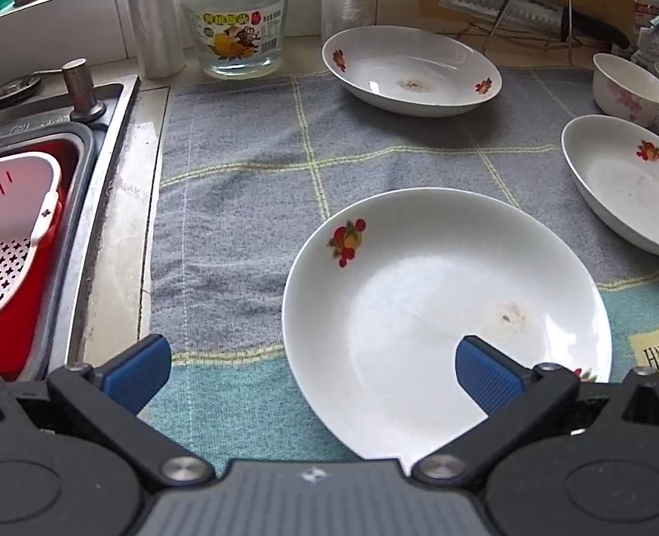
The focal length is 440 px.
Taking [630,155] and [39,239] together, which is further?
[630,155]

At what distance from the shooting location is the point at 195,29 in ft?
1.283

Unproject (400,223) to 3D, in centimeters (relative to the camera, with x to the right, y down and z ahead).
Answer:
(4.5, -2.8, 27.4)

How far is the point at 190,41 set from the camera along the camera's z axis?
1.556 ft

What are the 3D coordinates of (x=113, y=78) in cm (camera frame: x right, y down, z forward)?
(-24.9, -21.5, 42.8)

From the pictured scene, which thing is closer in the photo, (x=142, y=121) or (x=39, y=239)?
(x=39, y=239)

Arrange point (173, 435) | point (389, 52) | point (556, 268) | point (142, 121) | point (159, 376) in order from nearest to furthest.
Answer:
1. point (159, 376)
2. point (173, 435)
3. point (556, 268)
4. point (142, 121)
5. point (389, 52)

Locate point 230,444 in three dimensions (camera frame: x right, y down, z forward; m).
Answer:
(-0.048, 0.089, 0.203)

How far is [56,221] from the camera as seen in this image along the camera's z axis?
0.939 ft

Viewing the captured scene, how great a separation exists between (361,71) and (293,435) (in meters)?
0.363

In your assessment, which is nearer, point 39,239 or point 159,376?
point 159,376

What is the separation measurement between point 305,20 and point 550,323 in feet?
1.513

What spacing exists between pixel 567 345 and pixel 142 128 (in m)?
0.390

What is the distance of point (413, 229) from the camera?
10.81 inches

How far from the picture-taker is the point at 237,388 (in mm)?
225

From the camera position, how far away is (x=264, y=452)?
0.666ft

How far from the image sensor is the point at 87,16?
420mm

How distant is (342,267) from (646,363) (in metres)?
0.214

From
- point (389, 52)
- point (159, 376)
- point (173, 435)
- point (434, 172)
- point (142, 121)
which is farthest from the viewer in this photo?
point (389, 52)

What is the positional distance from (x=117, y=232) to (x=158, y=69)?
24.6 centimetres

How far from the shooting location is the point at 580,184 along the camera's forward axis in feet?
0.982

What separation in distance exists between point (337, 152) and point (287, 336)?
19.1 cm

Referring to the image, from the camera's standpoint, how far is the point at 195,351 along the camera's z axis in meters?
0.230
